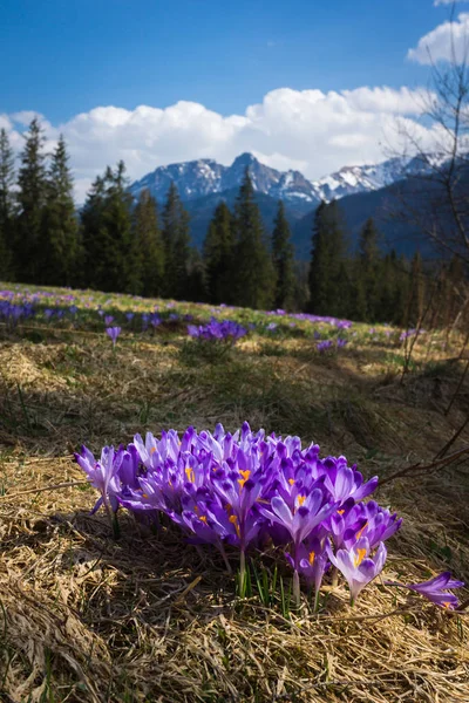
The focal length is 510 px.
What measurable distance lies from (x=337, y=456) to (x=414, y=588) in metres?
1.19

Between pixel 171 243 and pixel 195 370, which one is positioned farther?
pixel 171 243

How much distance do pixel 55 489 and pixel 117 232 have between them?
36870mm

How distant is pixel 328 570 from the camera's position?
129 cm

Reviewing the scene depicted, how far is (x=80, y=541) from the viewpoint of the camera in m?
1.40

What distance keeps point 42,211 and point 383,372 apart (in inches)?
1565

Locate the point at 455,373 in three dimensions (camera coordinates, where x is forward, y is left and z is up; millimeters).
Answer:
(4301, -1856, -182)

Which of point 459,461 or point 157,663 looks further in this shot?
point 459,461

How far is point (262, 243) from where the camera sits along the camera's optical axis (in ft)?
138

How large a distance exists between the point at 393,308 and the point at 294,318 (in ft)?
135

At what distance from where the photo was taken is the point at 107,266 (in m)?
36.5

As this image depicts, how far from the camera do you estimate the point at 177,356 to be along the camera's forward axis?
379 centimetres

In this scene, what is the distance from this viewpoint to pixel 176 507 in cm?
138

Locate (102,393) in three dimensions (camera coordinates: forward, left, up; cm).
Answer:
(288, 74, -23)

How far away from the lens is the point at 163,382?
10.4ft

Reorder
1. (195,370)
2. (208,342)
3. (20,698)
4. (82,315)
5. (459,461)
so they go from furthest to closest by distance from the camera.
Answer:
(82,315)
(208,342)
(195,370)
(459,461)
(20,698)

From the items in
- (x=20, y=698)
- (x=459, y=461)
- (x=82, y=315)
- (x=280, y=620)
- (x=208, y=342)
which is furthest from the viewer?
(x=82, y=315)

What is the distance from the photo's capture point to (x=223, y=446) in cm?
151

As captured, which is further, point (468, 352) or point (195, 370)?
point (468, 352)

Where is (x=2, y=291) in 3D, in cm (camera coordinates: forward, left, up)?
(817, 370, 96)

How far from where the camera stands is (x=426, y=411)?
3574mm

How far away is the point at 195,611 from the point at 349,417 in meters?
1.93

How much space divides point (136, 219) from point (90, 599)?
45.0 meters
